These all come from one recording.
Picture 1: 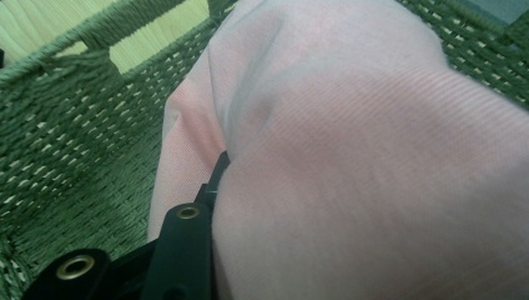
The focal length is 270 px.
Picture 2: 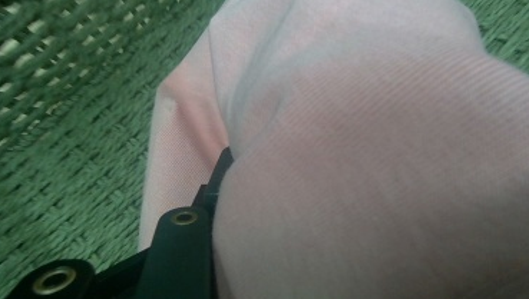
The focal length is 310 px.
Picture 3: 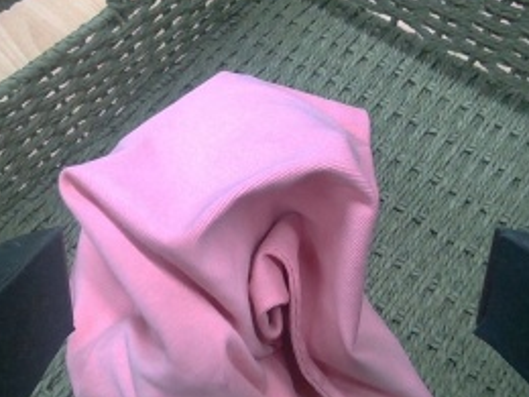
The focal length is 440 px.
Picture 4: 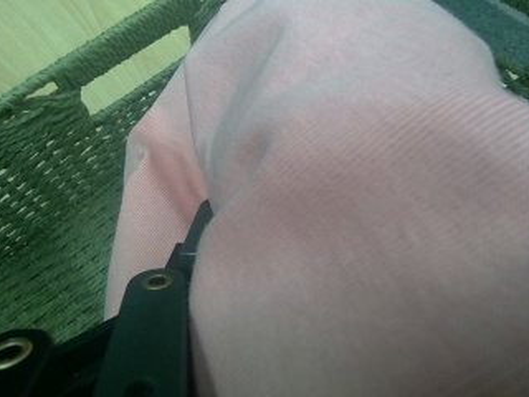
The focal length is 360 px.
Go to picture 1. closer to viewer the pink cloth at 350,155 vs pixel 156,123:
the pink cloth at 350,155
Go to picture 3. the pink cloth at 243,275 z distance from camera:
4.8 inches
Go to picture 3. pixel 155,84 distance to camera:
10.5 inches
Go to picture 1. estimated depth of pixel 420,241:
2.1 inches
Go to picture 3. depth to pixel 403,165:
9.6 inches
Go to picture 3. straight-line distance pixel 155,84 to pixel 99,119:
1.7 inches
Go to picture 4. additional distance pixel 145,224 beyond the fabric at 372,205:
1.8 inches
